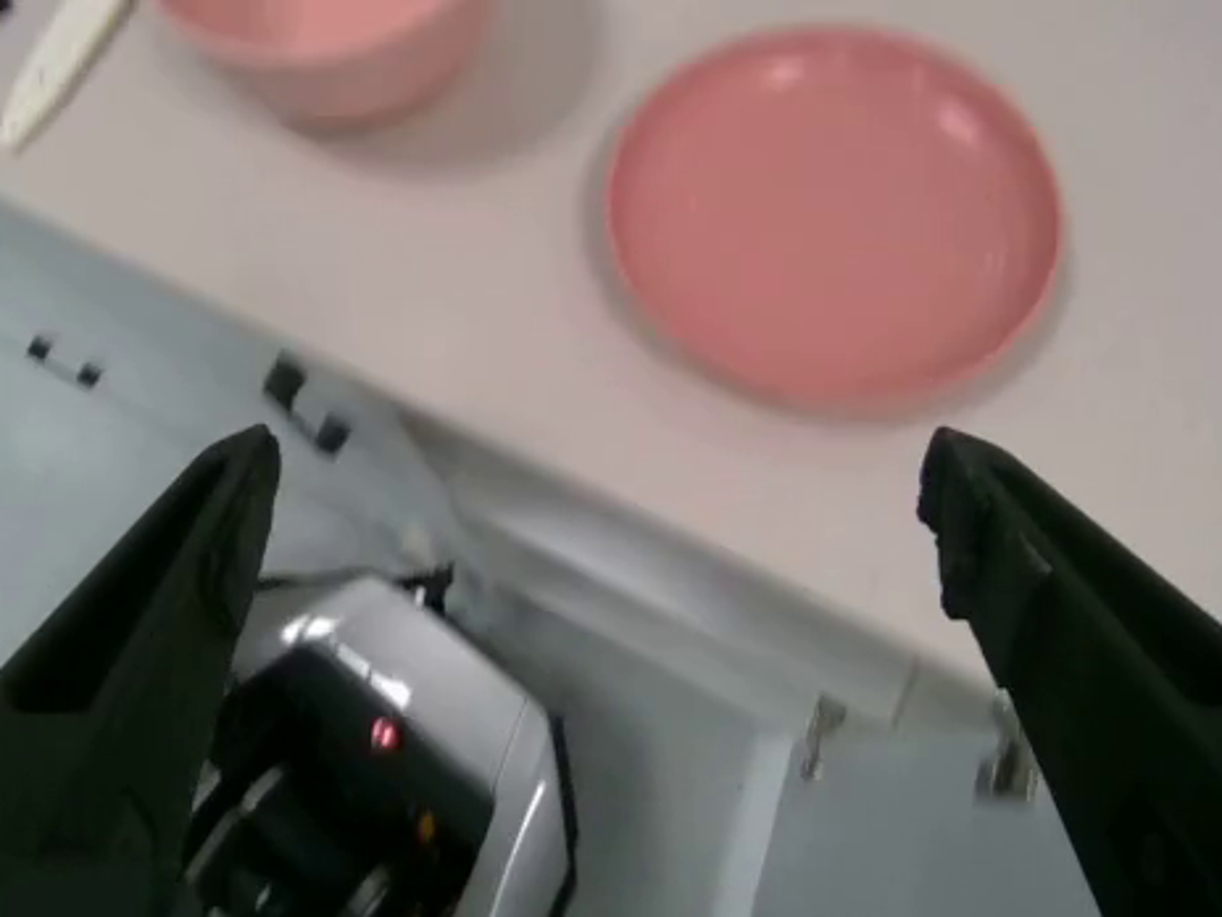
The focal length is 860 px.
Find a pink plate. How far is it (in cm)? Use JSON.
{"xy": [833, 198], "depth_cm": 34.7}
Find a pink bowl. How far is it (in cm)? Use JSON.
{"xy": [348, 61], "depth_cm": 30.6}
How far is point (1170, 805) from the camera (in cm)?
7.5
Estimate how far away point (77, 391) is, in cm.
121.5
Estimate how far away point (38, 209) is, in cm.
38.5
